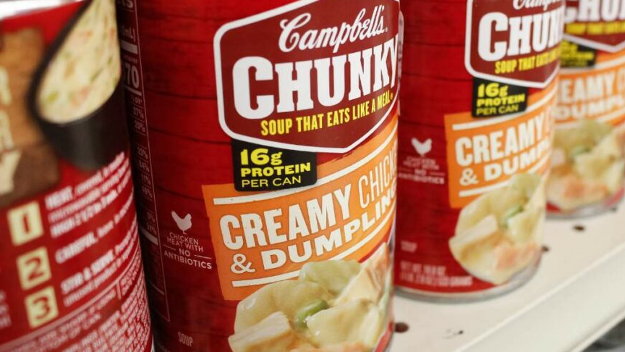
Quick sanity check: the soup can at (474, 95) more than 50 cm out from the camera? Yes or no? No
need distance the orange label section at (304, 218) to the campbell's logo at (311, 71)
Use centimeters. I'd say 4.1 cm.
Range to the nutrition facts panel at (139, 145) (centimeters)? That's 27.7 cm.
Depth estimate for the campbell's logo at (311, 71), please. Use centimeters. It's about 26.2 cm away.
